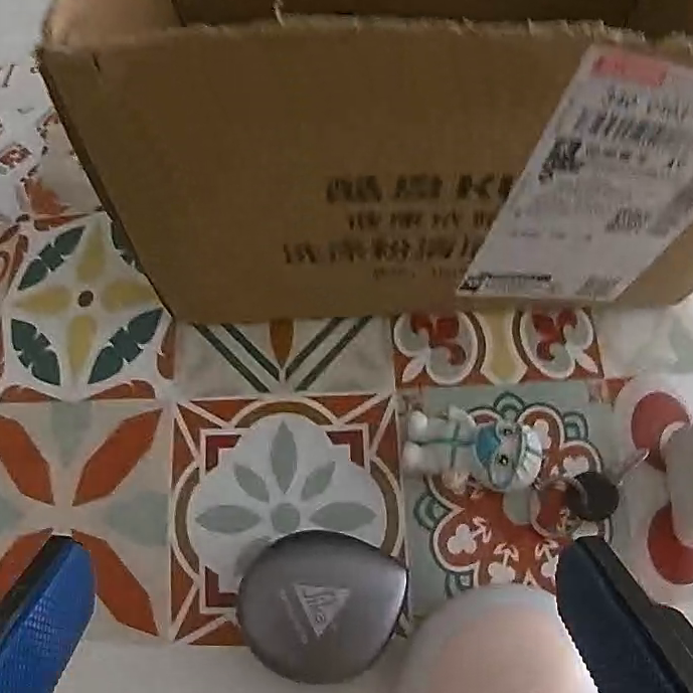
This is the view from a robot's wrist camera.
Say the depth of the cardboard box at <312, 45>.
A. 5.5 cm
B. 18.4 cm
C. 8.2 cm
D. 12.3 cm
D
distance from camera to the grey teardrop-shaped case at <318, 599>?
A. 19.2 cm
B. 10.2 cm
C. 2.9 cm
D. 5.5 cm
A
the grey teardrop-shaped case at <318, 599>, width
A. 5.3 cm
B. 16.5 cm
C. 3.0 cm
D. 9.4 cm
A
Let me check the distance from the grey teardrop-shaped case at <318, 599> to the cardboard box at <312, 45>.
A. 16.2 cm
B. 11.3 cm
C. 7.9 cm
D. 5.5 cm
A
